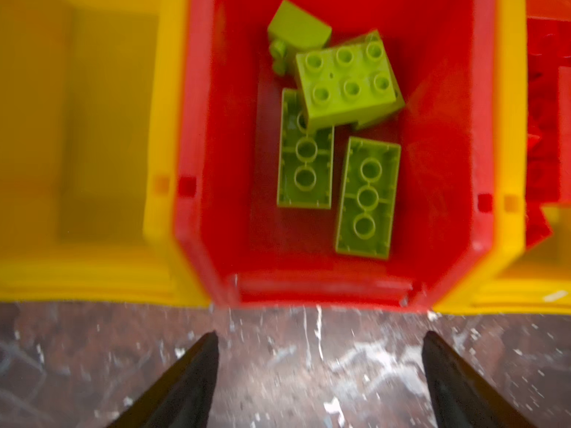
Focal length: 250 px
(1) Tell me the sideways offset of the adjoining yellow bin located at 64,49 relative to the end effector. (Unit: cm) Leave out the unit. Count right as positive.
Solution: -16.0
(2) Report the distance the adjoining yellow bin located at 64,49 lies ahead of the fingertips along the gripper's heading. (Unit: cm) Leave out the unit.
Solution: 12.2
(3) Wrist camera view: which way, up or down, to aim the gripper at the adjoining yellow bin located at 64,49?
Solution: up
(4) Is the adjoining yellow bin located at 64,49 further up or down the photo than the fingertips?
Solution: up
